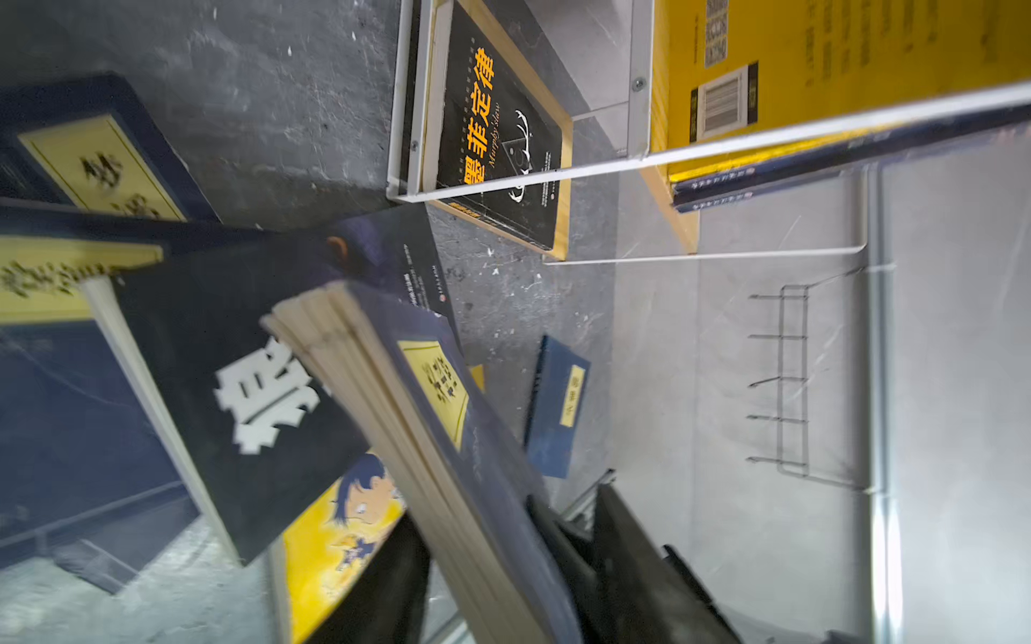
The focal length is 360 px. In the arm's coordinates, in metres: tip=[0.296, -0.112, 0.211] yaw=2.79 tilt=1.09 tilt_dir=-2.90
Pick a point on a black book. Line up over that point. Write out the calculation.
Black book: pixel (259, 439)
Going straight down, the gripper lands at: (240, 427)
Gap right in the image ≈ 0.009 m
Gap up in the image ≈ -0.007 m
Image right, in the arm's axes = (cos(yaw), sin(yaw)) = (cos(2.79), sin(2.79)) = (-0.939, 0.344)
Image up, in the arm's axes = (-sin(yaw), cos(yaw)) = (-0.344, -0.939)
Move = gap right × image right + gap up × image up = 0.009 × (-0.939, 0.344) + (-0.007) × (-0.344, -0.939) = (-0.006, 0.010) m
New position = tip + move = (0.296, -0.112) + (-0.006, 0.010) = (0.290, -0.102) m
Distance to move = √((-0.006)² + 0.010²) = 0.012 m
Already lined up (within 0.02 m)? 0.012 < 0.02, so yes
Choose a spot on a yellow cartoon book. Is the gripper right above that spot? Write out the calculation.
Yellow cartoon book: pixel (324, 551)
Going straight down, the gripper lands at: (240, 427)
Gap right in the image ≈ 0.063 m
Gap up in the image ≈ -0.094 m
Image right, in the arm's axes = (cos(yaw), sin(yaw)) = (cos(2.79), sin(2.79)) = (-0.939, 0.344)
Image up, in the arm's axes = (-sin(yaw), cos(yaw)) = (-0.344, -0.939)
Move = gap right × image right + gap up × image up = 0.063 × (-0.939, 0.344) + (-0.094) × (-0.344, -0.939) = (-0.027, 0.110) m
New position = tip + move = (0.296, -0.112) + (-0.027, 0.110) = (0.269, -0.002) m
Distance to move = √((-0.027)² + 0.110²) = 0.113 m
Lined up (within 0.02 m)? 0.113 ≥ 0.02, so no
